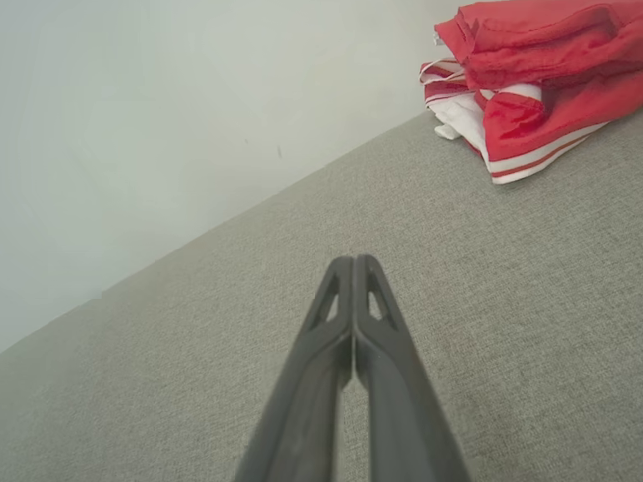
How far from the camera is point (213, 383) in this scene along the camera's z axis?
26.7 centimetres

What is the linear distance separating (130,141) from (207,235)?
0.264 meters

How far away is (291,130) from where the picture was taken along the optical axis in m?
0.630

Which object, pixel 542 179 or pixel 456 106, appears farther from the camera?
pixel 456 106

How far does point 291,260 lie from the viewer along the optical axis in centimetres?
32.6

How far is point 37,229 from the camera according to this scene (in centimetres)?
72.2

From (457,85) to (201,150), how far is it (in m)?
0.410

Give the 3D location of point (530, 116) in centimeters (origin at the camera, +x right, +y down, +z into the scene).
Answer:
(13.3, -8.0, 25.2)

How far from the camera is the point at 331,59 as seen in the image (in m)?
0.580

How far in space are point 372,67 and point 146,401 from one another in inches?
19.65

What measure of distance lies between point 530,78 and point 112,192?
0.638m

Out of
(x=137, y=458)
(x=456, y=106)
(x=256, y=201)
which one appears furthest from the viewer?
(x=256, y=201)

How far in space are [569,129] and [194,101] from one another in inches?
20.55

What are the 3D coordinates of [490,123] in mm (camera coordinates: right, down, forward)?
(108, -75, 253)

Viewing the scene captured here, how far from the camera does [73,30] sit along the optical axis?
0.576 metres

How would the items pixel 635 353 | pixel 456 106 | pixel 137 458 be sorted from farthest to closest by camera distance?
pixel 456 106 → pixel 137 458 → pixel 635 353

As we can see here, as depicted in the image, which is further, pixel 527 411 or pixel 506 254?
pixel 506 254

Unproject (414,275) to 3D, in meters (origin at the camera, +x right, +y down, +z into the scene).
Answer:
(0.055, 0.021, 0.241)

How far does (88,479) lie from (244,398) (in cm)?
12.2

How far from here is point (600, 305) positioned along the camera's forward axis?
0.169m

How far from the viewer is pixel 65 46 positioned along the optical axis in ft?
1.922

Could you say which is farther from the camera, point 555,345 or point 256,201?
point 256,201

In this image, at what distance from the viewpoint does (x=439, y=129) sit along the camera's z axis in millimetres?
355
